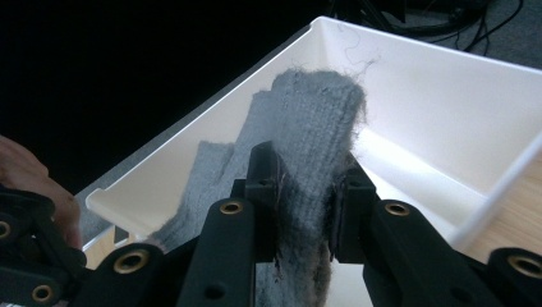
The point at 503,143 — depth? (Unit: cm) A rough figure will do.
About 22 centimetres.
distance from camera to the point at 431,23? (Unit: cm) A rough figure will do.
About 130 centimetres.
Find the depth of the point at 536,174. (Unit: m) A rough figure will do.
About 0.27 metres.
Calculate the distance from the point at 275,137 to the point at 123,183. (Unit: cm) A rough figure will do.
About 20 centimetres.
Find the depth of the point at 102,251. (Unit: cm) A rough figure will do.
About 38 centimetres.
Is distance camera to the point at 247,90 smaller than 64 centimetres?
Yes.
